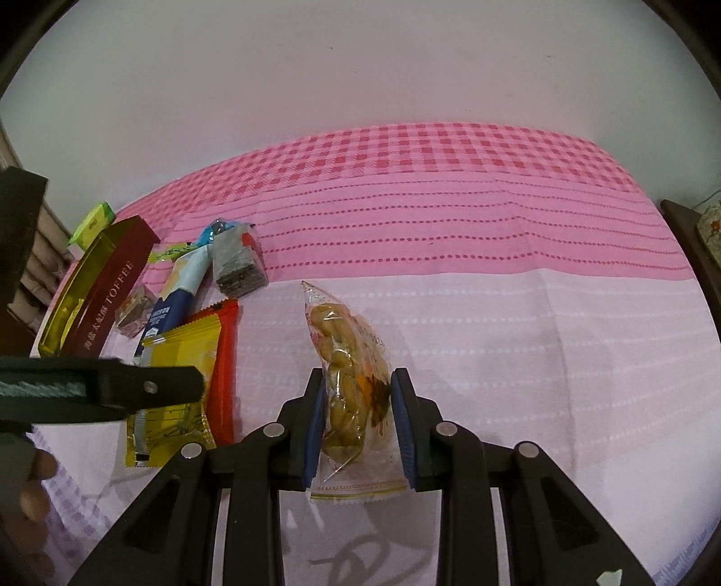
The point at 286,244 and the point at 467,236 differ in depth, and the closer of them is the point at 467,236.
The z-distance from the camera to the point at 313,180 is 10.8 inches.
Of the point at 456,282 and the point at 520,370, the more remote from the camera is the point at 456,282.
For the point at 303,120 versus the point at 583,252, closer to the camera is the point at 583,252.
